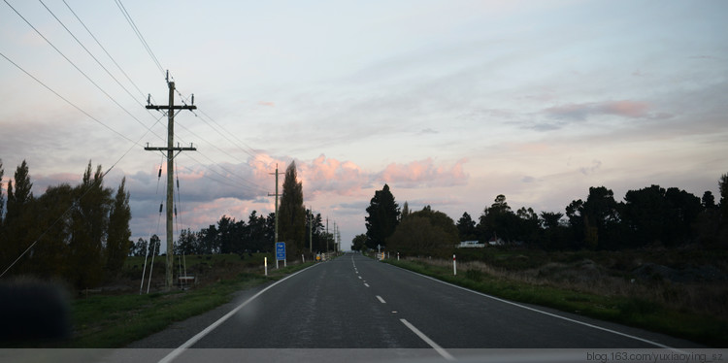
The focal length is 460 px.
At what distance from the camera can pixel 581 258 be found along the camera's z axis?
66.1 m

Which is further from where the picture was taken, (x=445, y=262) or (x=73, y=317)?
(x=445, y=262)

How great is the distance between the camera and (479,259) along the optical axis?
214ft

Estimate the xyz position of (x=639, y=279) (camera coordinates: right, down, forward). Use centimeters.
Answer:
(2084, 739, 3519)

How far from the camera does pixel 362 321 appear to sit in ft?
33.9

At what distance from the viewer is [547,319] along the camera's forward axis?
10688 millimetres

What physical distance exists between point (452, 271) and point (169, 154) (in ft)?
64.4

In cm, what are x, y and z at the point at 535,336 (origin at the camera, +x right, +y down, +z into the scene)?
(310, 281, 842)

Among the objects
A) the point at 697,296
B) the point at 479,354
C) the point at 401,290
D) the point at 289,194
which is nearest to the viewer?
the point at 479,354

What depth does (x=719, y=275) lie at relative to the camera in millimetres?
38531

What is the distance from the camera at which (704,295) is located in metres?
15.3

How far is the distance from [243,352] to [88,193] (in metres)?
46.8

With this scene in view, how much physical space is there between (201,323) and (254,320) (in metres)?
1.16

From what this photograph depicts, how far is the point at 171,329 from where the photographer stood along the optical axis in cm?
964

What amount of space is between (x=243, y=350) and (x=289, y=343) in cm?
92

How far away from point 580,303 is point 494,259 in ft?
173

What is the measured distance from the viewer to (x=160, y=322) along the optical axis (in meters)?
10.0

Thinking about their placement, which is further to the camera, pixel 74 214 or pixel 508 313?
pixel 74 214

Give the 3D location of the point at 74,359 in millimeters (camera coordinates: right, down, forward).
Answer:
(-4145, 2548, 6648)

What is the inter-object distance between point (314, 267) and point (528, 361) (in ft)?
138

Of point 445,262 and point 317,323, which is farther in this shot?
point 445,262

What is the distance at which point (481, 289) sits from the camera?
19.0m

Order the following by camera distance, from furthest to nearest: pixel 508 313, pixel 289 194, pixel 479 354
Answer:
pixel 289 194 → pixel 508 313 → pixel 479 354
